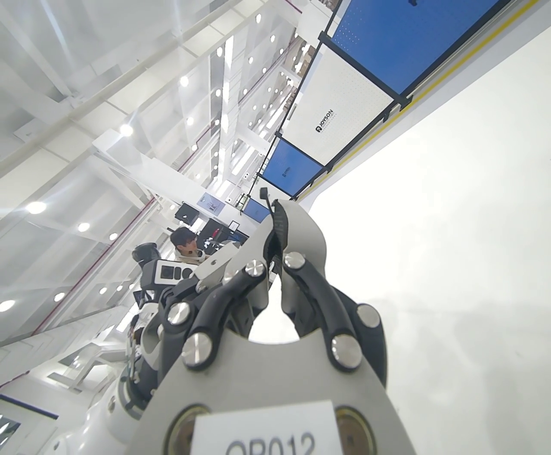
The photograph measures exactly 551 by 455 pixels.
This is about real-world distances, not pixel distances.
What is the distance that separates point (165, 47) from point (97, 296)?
18.261 ft

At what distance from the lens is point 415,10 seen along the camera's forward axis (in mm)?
1257

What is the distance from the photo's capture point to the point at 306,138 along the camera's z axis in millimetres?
2452

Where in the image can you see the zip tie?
[265,192]

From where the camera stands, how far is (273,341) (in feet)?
1.41

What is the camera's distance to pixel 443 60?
4.620ft

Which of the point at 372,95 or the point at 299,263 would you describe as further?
the point at 372,95

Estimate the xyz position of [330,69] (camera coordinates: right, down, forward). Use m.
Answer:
(0.374, -1.297, 1.731)

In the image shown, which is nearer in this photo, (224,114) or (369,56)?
(369,56)

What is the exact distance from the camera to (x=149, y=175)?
333.5cm

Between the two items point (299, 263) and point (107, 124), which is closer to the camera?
point (299, 263)

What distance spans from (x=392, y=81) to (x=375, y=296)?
6.494 feet

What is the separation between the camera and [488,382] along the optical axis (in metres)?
0.13

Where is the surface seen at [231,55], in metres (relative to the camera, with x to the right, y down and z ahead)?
(-1.243, -3.358, 4.093)

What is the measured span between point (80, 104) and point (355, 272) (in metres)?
4.18

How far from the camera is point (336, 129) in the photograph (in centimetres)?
217.9

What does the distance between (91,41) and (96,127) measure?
1.08 meters

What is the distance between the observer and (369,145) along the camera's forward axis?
2.08 meters
